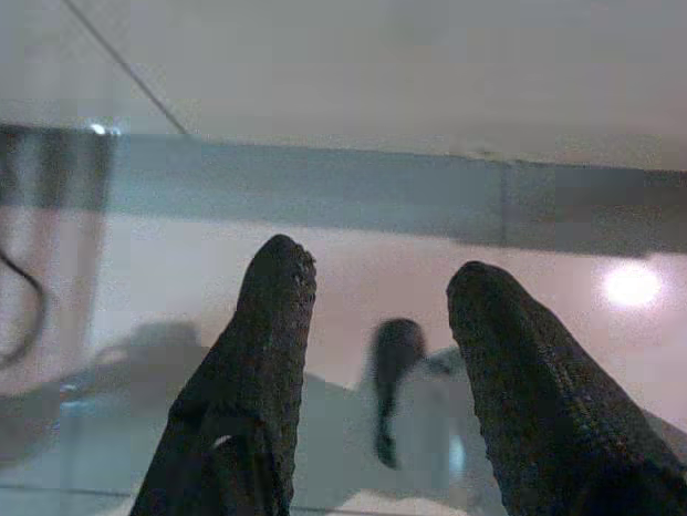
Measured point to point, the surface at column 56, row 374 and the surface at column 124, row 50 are 47.4 centimeters apart.
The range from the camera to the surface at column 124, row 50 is 39.2 centimeters.
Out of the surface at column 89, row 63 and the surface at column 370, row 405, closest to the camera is the surface at column 89, row 63.
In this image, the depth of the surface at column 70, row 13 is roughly 34.4 centimeters.
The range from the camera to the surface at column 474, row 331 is 9.1 centimeters.
